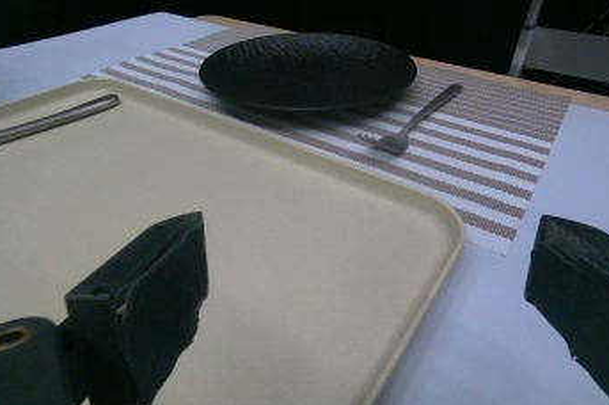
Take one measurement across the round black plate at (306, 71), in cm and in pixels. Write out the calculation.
Physical size ≈ 20.3 cm
Edges: (199, 71), (416, 71)
Apparent size = 416 - 199 = 217 px
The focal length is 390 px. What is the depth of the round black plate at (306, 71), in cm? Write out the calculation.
Distance from the camera = focal length · physical size / apparent size = 390 · 20.3 / 217 = 36.5 cm
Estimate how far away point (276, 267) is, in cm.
20.1
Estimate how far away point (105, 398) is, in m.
0.065
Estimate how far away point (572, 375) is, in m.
0.160
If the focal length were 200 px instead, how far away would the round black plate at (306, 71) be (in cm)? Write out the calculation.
Distance from the camera = focal length · physical size / apparent size = 200 · 20.3 / 217 = 18.7 cm
